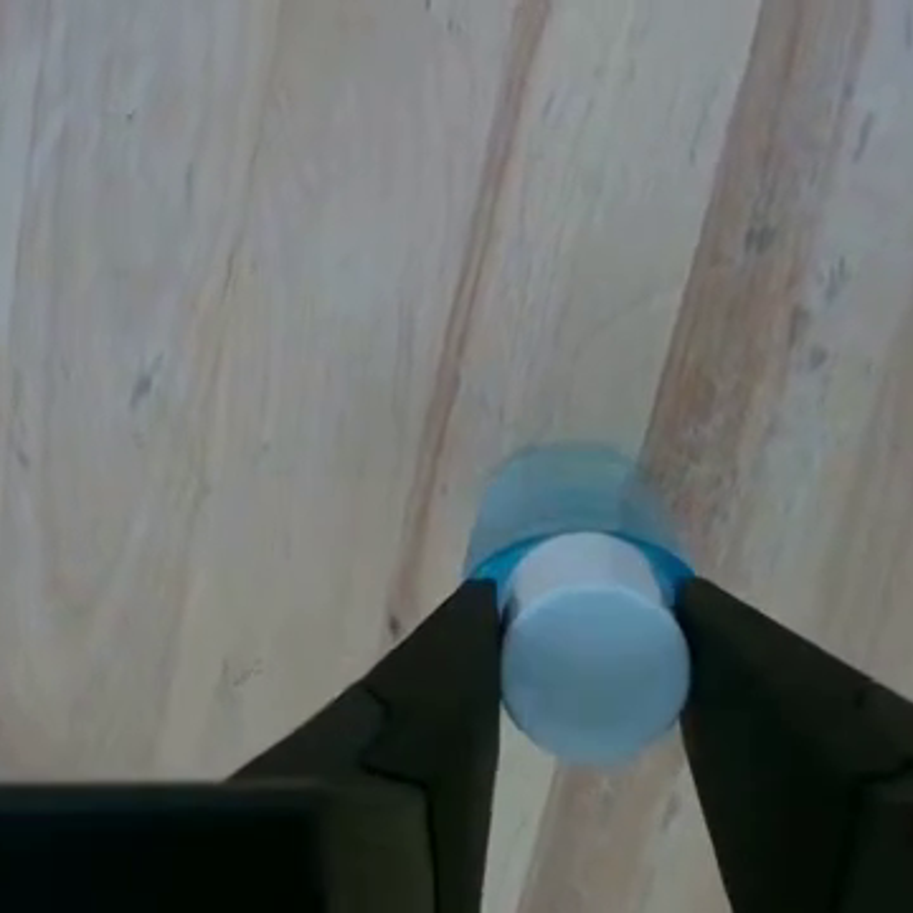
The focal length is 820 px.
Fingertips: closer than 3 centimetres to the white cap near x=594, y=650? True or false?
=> true
